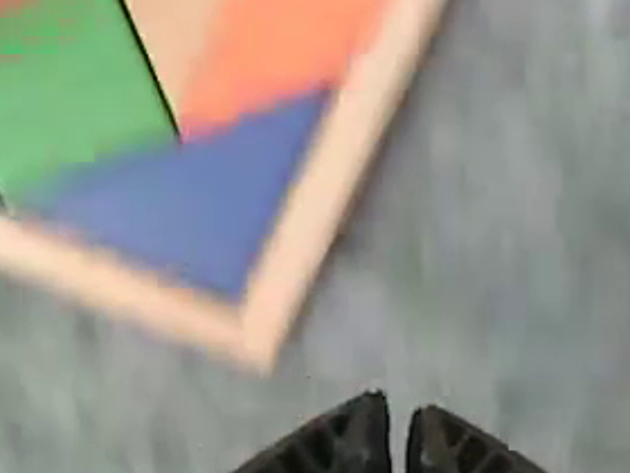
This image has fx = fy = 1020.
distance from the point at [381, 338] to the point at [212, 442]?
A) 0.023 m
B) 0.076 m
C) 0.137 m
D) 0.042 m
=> D
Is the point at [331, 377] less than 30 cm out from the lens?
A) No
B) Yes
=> B
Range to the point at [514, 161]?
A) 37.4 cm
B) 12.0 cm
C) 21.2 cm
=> C
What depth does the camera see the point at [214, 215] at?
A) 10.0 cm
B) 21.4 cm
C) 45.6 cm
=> B
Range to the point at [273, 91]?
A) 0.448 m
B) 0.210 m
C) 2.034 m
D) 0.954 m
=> B
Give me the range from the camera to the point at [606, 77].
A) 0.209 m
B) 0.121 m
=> A
